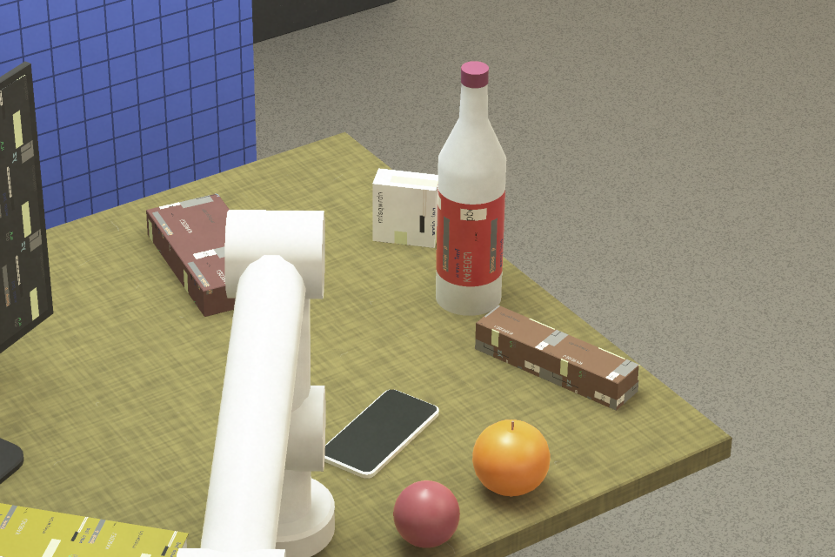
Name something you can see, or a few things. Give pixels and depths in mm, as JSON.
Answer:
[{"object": "phone", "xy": [379, 433], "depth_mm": 2514}, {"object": "bottle", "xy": [470, 204], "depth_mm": 2629}]

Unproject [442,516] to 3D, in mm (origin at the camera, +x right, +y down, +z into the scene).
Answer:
(24, 234, 2336)

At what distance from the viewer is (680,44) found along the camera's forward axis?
15.005 ft

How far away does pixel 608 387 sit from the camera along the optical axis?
8.389 ft

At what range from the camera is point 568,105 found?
437.2cm

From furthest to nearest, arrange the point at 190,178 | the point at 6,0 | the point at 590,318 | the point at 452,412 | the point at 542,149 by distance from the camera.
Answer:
the point at 542,149 → the point at 590,318 → the point at 190,178 → the point at 6,0 → the point at 452,412

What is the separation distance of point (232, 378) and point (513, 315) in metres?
0.59

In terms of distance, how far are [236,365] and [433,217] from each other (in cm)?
70.8

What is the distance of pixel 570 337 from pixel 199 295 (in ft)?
1.40

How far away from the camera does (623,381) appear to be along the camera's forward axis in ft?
8.38

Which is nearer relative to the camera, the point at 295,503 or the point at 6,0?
the point at 295,503

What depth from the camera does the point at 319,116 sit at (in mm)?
4330

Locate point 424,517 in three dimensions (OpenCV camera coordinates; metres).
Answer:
(0.007, 0.235, 2.332)

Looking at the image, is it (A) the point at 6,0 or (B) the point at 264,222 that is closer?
(B) the point at 264,222

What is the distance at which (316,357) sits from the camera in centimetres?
264.2

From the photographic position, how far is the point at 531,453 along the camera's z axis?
2403 millimetres

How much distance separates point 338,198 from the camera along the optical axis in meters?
2.92

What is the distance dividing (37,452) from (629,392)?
25.09 inches
